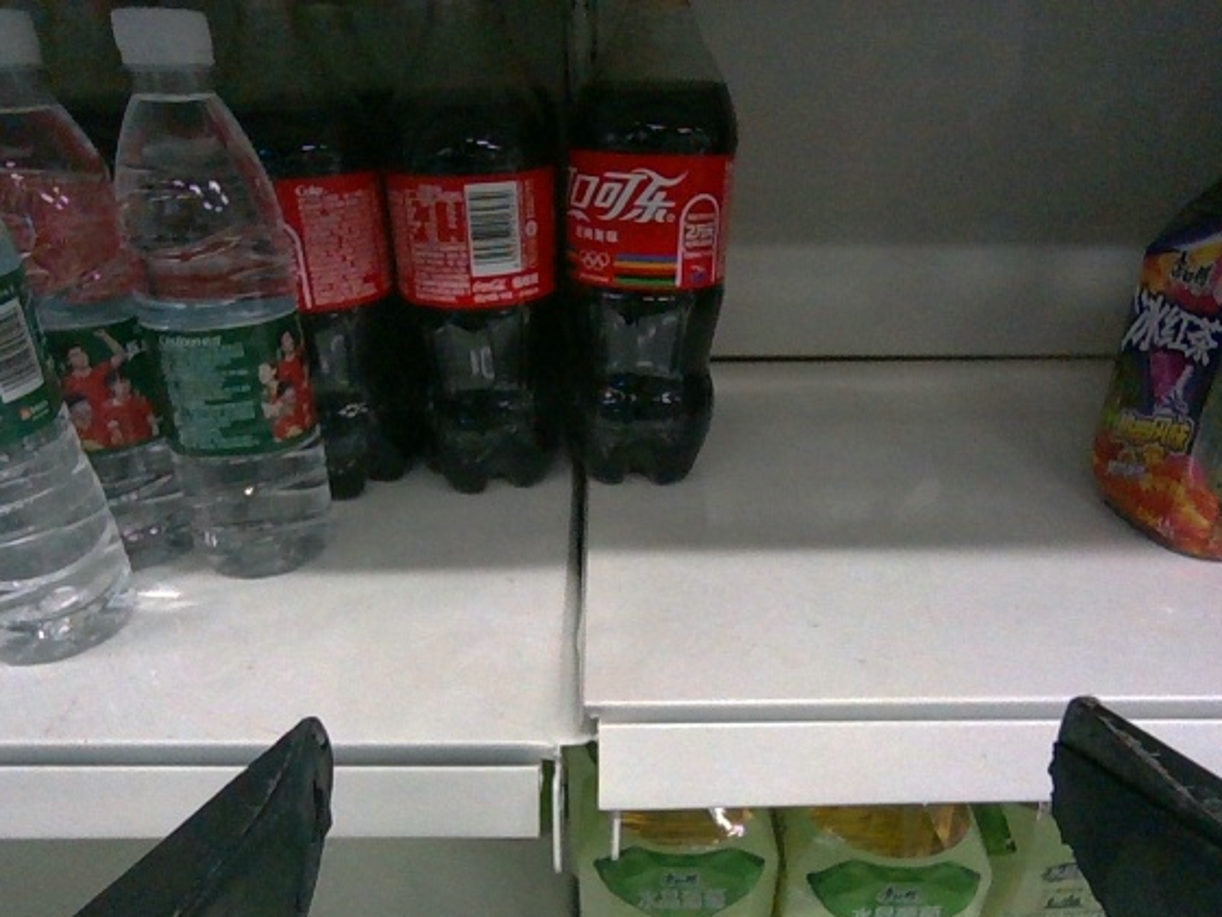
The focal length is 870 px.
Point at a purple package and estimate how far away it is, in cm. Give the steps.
Location: (1201, 371)
Opposite edges: (1189, 205), (1189, 554)
Span in the image = 554 - 205 = 349 px
True span: about 15.3 cm
Distance from the camera = focal length * true span / span in the image = 870 * 15.3 / 349 = 38.1 cm
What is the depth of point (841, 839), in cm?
38.7
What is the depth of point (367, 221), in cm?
40.1
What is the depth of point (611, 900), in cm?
41.6
